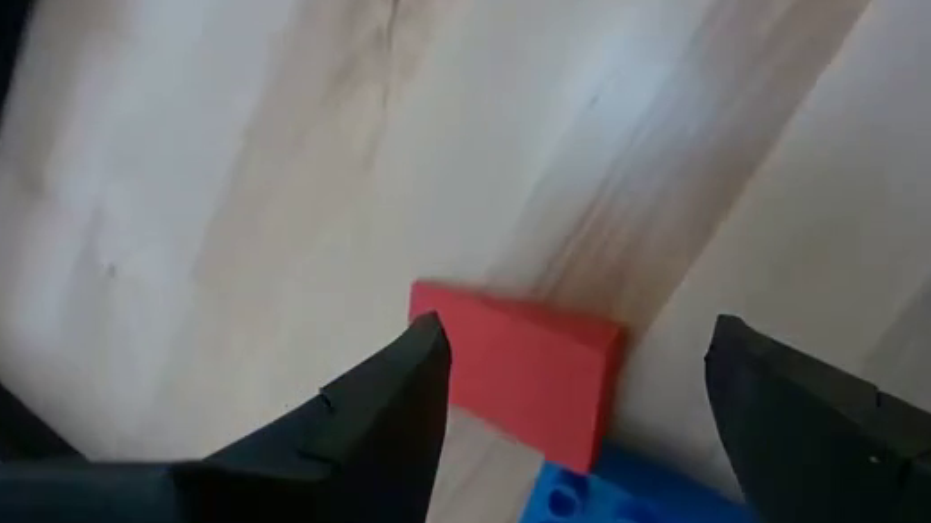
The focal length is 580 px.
Prompt: If the camera pans right, will the blue block seen at (629,513) drift toward the middle of the frame?
Response: yes

Prompt: Would turning the camera left swing it toward or away from the blue block seen at (629,513)?
Response: away from

